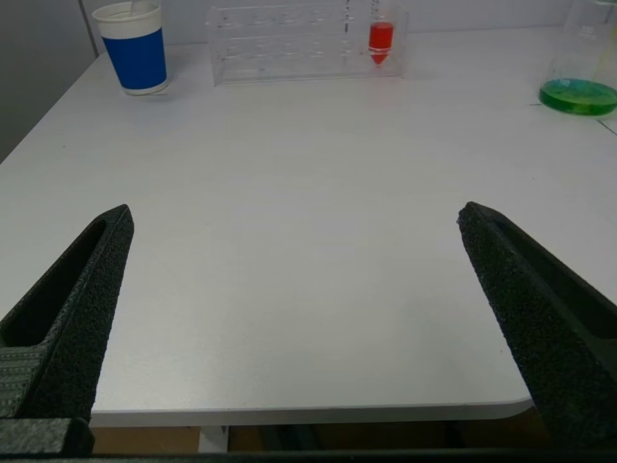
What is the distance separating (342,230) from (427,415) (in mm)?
141

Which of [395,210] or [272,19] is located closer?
[395,210]

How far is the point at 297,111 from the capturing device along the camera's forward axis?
466 millimetres

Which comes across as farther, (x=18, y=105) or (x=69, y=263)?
(x=18, y=105)

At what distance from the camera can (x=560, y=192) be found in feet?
1.162

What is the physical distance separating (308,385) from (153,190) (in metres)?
0.225

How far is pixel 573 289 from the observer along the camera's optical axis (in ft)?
0.294

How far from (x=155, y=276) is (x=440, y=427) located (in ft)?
0.656

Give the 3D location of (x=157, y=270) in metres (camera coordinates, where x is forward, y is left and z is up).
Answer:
(0.287, 0.108, -0.028)

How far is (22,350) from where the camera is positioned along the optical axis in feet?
0.226

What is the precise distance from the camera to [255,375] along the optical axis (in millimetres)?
230

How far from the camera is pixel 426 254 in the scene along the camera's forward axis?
301 millimetres

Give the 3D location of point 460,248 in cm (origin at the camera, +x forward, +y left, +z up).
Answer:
(30.5, -10.7, -1.2)

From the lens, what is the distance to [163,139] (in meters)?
0.423

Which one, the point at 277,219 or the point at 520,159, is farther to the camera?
the point at 520,159

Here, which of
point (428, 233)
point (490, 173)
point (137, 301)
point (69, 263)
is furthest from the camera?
point (490, 173)

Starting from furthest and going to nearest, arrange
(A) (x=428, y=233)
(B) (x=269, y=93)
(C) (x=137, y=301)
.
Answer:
(B) (x=269, y=93) > (A) (x=428, y=233) > (C) (x=137, y=301)

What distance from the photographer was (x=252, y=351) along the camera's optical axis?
24.1cm

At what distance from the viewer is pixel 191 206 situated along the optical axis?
0.340m

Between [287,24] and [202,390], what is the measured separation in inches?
22.27

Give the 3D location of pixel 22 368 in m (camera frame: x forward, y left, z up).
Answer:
(0.066, 0.049, -0.023)

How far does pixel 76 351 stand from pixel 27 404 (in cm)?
1.8

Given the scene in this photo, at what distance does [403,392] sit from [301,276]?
9.8cm
